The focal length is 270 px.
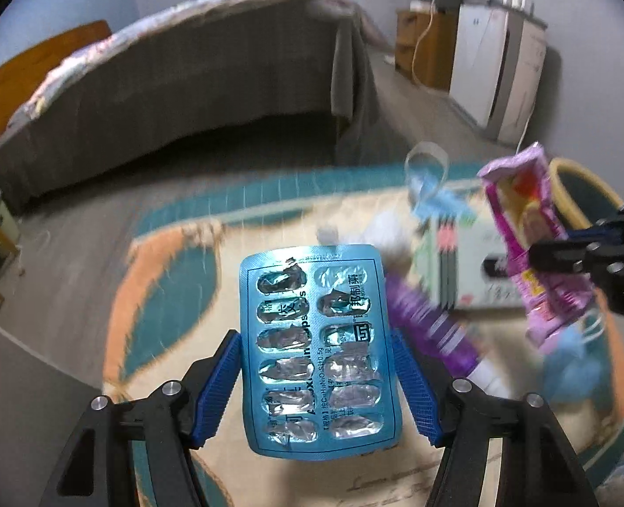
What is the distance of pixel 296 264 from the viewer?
125 millimetres

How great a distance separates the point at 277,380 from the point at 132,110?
35.67 inches

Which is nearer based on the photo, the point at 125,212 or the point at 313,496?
the point at 313,496

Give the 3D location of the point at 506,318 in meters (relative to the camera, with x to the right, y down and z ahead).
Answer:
(0.164, 0.053, 0.180)

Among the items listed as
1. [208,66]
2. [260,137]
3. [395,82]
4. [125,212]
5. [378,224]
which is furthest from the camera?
[395,82]

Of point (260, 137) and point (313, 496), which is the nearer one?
point (313, 496)

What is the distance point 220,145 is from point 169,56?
1.263 feet

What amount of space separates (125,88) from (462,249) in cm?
93.5

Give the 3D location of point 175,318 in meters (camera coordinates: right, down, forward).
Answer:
(-0.116, 0.054, 0.204)

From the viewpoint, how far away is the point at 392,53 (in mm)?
2088

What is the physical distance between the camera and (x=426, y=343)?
157 mm

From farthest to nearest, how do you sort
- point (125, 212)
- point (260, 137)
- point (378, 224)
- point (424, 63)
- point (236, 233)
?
point (424, 63) > point (260, 137) > point (125, 212) > point (236, 233) > point (378, 224)

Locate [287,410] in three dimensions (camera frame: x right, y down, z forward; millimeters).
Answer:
(-10, 64, 98)

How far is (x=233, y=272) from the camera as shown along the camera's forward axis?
0.755ft

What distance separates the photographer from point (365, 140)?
829 millimetres

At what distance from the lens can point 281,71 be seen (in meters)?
0.569

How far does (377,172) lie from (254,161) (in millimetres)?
572

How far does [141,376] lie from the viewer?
16.9 centimetres

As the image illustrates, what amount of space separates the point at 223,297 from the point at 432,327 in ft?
0.533

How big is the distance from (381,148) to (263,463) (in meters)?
0.845

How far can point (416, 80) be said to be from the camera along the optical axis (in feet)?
4.120

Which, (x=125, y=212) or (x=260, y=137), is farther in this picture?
(x=260, y=137)

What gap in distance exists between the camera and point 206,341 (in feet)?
0.627
